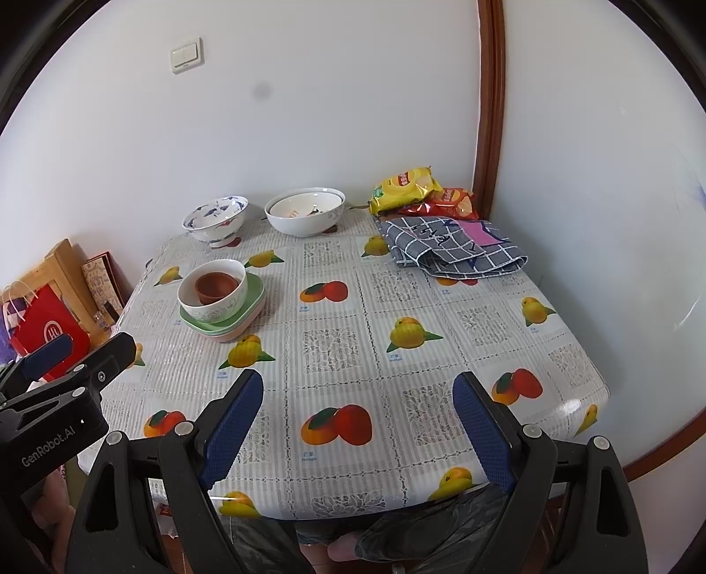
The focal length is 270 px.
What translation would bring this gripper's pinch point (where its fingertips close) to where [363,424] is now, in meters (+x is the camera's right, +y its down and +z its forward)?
(0.004, 0.109, 0.168)

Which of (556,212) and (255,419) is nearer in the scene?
(255,419)

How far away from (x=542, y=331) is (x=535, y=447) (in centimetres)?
41.0

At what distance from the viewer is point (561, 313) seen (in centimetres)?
52.2

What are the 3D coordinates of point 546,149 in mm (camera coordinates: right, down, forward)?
(445, -359, 453)

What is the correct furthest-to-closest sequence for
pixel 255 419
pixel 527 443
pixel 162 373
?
1. pixel 162 373
2. pixel 255 419
3. pixel 527 443

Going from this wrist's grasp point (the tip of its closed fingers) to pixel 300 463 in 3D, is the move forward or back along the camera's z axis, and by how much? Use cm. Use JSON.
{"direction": "forward", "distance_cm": 13.1}

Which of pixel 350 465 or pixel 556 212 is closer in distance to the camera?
pixel 350 465

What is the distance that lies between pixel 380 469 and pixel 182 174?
2.689 feet

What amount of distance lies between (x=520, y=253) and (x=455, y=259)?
14.1 cm

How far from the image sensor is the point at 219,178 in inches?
24.59

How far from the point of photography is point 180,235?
26.60 inches

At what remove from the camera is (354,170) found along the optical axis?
688mm

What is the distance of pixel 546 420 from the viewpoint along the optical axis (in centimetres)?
27.1

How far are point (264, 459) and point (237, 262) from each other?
30.9 centimetres

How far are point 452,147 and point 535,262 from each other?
40.5cm

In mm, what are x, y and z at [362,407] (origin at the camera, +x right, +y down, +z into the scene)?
(5, 130, 314)

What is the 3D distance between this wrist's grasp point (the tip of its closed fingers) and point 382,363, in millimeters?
237

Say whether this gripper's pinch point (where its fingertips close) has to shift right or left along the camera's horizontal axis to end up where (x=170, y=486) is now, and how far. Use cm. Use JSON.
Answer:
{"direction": "left", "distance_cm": 4.9}

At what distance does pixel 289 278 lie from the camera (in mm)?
500

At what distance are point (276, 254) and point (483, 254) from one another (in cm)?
42.5

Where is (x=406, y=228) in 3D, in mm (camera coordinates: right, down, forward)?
(99, -151, 551)

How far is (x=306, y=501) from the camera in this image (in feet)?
0.75

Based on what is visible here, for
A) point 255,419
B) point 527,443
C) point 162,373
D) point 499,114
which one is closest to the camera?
point 527,443

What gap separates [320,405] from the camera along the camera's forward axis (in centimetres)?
31.6

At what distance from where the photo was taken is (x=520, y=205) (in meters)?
0.61

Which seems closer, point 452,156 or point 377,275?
point 377,275
